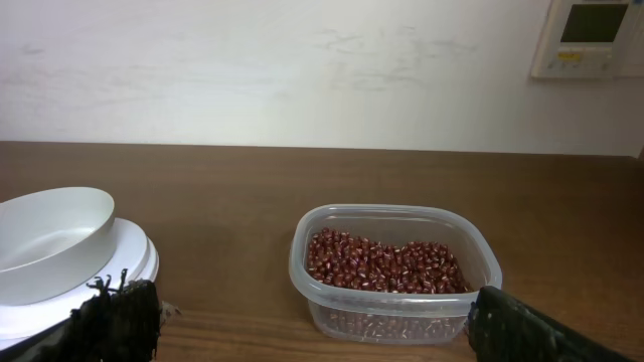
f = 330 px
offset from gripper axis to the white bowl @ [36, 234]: 0.28 metres left / 0.11 metres down
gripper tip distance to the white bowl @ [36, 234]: 0.36 metres
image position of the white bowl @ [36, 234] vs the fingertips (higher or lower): higher
